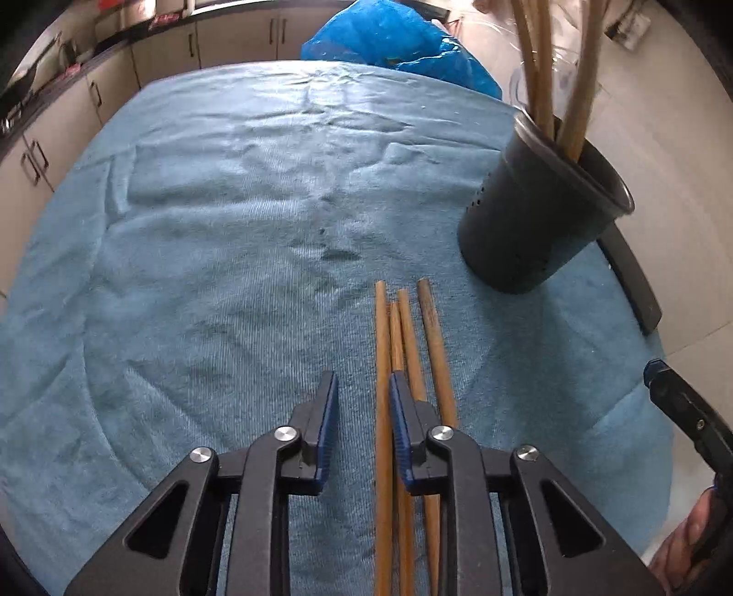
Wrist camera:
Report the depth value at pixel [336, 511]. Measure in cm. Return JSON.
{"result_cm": 10.3}
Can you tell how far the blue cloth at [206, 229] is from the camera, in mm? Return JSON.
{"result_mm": 150}
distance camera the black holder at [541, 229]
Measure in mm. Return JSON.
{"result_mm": 119}
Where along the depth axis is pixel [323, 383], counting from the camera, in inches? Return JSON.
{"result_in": 4.4}
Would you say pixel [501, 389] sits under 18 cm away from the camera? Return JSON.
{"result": true}
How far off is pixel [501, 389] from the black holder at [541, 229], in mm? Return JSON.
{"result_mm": 91}
